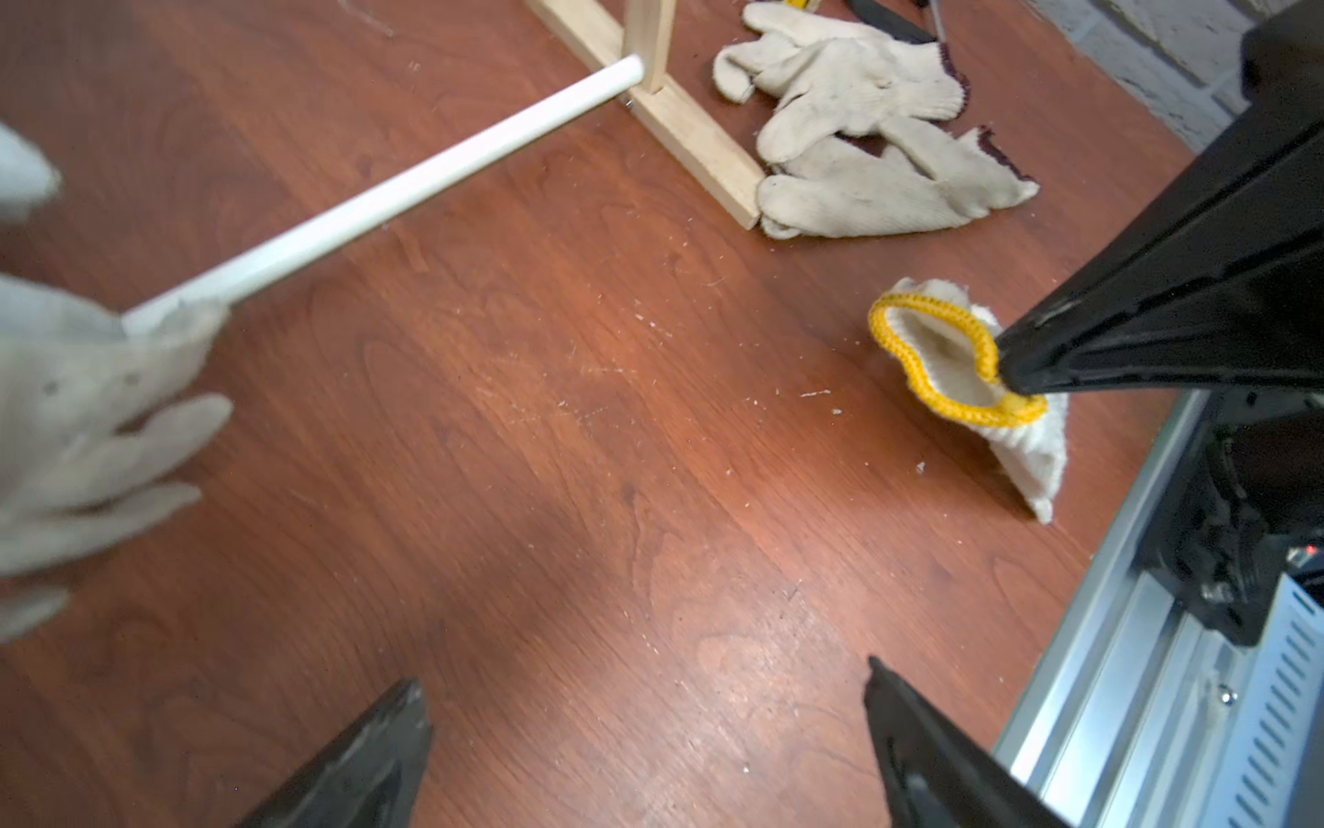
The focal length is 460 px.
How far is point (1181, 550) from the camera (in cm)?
26.8
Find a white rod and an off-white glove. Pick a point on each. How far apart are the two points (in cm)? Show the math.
White rod: at (328, 231), depth: about 21.8 cm
Off-white glove: at (935, 182), depth: about 30.5 cm
Offset in the image plane: about 34.5 cm
Depth offset = 30.5 - 21.8 = 8.7 cm
Straight-line distance = sqrt(offset in the image plane^2 + depth offset^2) = sqrt(34.5^2 + 8.7^2) = 35.6 cm
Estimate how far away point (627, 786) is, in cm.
19.7
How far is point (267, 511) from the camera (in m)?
0.201
